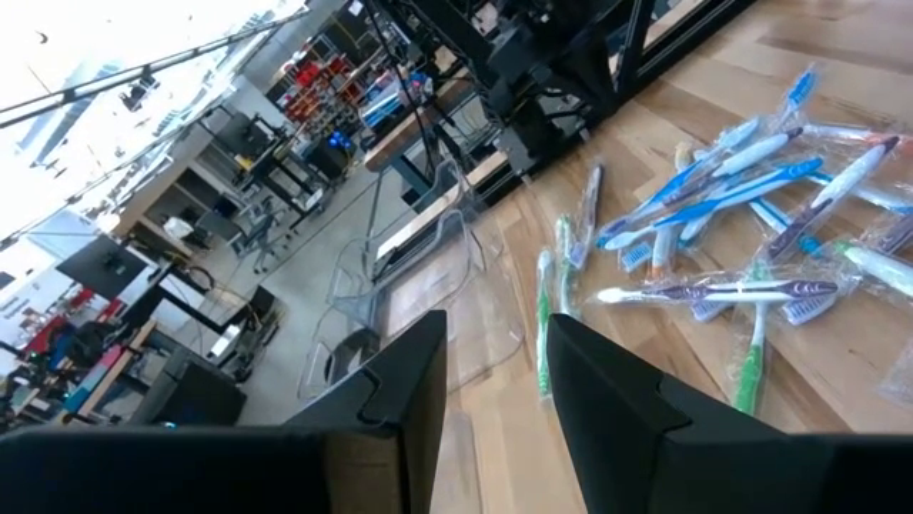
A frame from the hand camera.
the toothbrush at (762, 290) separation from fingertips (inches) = 11.1
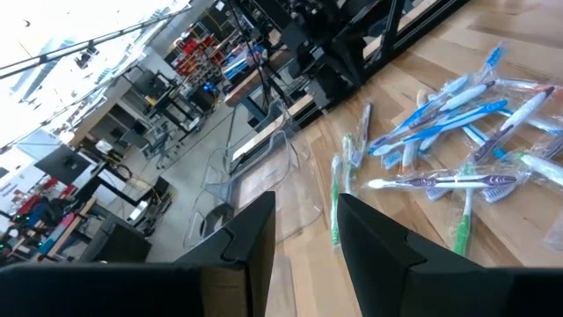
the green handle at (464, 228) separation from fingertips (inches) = 11.0
